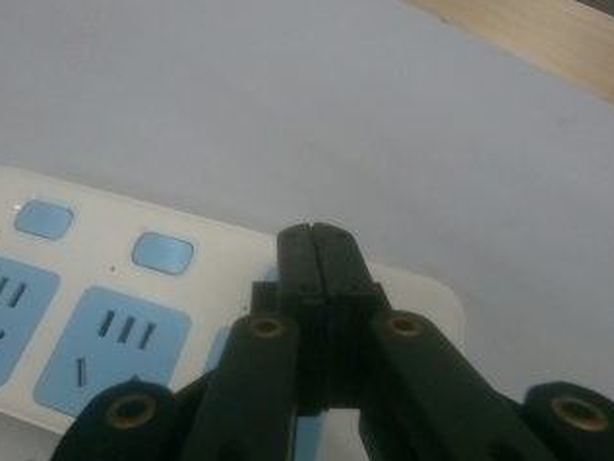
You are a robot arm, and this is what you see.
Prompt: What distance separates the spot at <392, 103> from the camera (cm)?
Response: 20.0 cm

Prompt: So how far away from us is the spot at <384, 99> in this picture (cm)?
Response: 20.0 cm

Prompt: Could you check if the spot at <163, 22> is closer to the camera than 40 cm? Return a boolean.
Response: true

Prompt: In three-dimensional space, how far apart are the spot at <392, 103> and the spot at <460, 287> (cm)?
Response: 9.1 cm

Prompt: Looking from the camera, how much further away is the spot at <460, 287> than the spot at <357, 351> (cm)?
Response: 8.1 cm

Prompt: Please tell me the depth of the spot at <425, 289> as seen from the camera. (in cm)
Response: 12.8 cm

